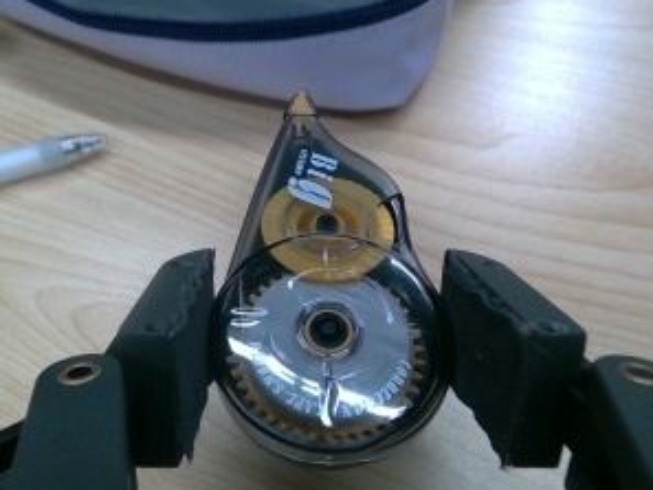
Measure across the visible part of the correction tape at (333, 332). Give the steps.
Physical span: about 5.9 cm
Edges: (291, 457), (390, 179)
Span in pixels = sqrt((390 - 291)^2 + (457 - 179)^2) = 295 px
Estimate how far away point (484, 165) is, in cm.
17.1
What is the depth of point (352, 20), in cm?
14.9
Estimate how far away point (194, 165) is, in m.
0.176
